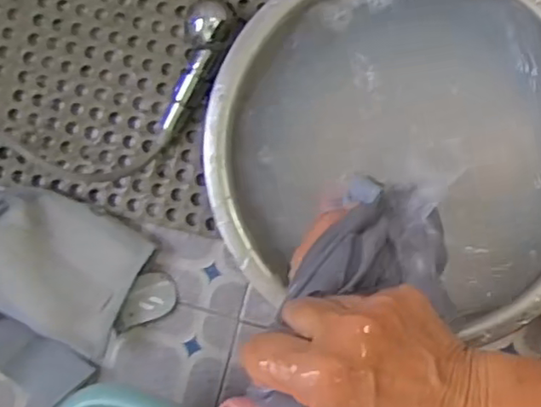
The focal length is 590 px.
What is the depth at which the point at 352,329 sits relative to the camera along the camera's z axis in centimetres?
28.2

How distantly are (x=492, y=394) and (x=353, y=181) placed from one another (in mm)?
203

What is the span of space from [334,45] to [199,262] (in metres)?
0.253

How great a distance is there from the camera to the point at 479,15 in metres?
0.465

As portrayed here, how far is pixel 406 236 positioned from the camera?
374mm

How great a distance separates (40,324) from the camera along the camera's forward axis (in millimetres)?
587

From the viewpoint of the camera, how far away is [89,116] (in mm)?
636

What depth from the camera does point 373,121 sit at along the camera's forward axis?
19.79 inches

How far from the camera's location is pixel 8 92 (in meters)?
0.655

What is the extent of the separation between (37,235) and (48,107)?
0.139 metres

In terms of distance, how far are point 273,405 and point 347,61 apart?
30.9 cm

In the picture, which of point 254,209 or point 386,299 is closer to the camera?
point 386,299

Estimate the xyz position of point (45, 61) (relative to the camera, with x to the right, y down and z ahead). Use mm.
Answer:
(-221, -145, 648)

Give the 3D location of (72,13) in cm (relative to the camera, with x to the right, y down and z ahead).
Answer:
(-19.5, -19.5, 64.3)

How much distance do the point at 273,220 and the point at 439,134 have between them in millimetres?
161

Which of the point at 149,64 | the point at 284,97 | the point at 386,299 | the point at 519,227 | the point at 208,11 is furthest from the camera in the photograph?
the point at 149,64

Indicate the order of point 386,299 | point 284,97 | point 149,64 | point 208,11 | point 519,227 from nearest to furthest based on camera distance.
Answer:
point 386,299 → point 519,227 → point 284,97 → point 208,11 → point 149,64

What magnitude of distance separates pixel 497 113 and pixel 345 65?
0.138 meters

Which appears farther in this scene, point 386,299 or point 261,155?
point 261,155

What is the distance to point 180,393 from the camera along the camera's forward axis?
60.4 cm

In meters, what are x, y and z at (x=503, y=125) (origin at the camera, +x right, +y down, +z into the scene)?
(0.199, -0.066, 0.470)

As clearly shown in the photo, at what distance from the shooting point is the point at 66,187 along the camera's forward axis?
640 mm

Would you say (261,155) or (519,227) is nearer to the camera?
(519,227)
